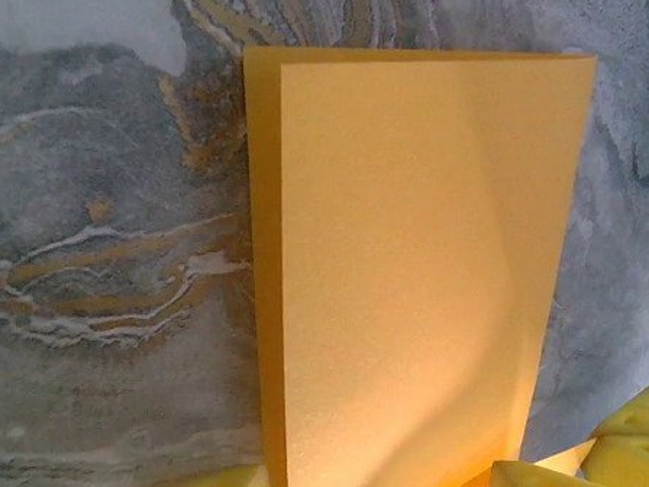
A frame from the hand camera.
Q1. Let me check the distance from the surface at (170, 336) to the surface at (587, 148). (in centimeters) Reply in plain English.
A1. I get 13.9 cm.

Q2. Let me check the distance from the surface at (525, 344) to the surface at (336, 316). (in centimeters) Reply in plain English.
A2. I get 7.9 cm.

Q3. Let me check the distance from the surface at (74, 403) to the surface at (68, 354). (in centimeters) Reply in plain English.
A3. I get 0.7 cm.

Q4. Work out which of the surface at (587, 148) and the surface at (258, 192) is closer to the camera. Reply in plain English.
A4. Pretty sure it's the surface at (258, 192).

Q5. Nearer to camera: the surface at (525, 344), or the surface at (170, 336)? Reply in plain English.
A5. Closer: the surface at (170, 336)

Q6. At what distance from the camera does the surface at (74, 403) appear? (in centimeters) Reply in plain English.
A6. 7.4 cm or so.

